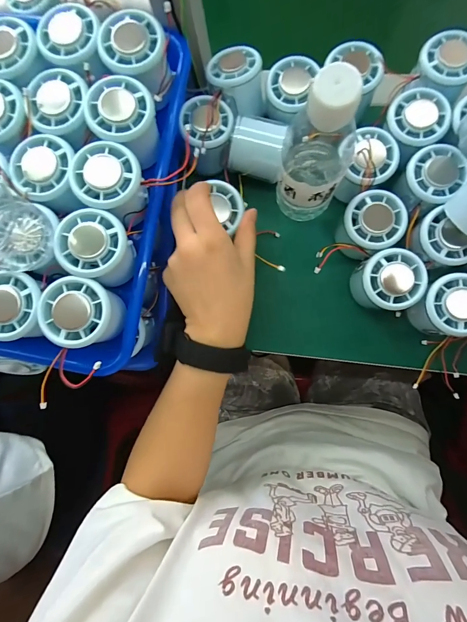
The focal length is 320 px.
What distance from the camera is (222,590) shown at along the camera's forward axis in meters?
0.206

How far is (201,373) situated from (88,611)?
17.2 cm

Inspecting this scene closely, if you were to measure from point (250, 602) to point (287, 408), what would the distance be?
0.316m

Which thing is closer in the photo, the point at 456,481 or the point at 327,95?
the point at 327,95

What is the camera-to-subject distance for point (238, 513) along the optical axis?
0.274m

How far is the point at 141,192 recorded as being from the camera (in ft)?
0.928

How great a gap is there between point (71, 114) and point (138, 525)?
34.9cm

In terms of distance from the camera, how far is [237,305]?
0.274m

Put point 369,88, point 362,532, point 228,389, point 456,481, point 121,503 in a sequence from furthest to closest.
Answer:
point 456,481 → point 228,389 → point 369,88 → point 121,503 → point 362,532

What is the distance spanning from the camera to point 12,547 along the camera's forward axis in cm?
42.9

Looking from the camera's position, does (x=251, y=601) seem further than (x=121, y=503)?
No

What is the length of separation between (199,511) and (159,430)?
83 millimetres

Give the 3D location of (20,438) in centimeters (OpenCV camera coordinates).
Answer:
(-33.9, 20.3, 50.6)

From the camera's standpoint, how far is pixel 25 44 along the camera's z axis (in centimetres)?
28.0

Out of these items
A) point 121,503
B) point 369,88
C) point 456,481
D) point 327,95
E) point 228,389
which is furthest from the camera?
point 456,481

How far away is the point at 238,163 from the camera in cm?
33.5

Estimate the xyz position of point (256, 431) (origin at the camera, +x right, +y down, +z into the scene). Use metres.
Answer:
(0.035, 0.182, 0.478)

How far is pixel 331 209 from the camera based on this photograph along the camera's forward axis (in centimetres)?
35.8

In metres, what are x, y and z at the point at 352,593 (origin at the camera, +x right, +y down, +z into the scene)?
(0.078, 0.184, 0.207)

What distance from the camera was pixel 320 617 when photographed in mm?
191

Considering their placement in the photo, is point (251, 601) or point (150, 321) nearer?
point (251, 601)

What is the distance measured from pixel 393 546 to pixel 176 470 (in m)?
0.188

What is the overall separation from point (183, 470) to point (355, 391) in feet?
1.069
